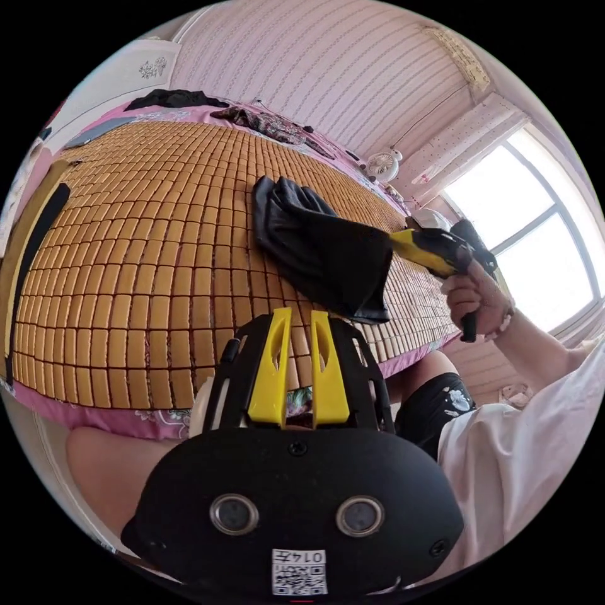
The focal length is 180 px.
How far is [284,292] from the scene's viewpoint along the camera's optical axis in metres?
0.244

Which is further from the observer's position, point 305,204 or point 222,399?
point 305,204

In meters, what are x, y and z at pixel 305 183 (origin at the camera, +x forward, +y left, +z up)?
(0.459, -0.002, 0.378)

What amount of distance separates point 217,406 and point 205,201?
30.8cm

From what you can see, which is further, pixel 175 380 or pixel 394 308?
pixel 394 308

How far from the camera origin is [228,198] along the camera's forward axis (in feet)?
0.863

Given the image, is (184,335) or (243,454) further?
(184,335)

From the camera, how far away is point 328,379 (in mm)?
74

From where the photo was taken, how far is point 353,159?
110.7 cm

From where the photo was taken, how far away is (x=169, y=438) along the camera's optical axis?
0.417 ft

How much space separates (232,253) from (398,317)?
0.377m

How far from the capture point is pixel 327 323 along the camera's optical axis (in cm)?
10.8

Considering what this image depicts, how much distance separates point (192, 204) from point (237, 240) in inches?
4.15

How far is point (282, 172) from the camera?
41.7 cm

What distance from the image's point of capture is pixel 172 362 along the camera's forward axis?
0.462 feet

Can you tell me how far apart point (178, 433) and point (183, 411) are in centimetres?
3.5

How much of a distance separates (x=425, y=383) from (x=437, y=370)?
0.059m

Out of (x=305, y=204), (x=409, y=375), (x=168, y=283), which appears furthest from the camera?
(x=409, y=375)

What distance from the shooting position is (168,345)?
0.475 feet

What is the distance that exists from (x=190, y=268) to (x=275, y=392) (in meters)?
0.194

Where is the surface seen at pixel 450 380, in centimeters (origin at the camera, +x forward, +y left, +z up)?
(33.2, -36.4, -18.0)

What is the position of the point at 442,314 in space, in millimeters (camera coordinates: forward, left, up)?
(629, -592, -29)

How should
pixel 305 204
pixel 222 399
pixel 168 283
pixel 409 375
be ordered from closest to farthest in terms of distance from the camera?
pixel 222 399
pixel 168 283
pixel 305 204
pixel 409 375
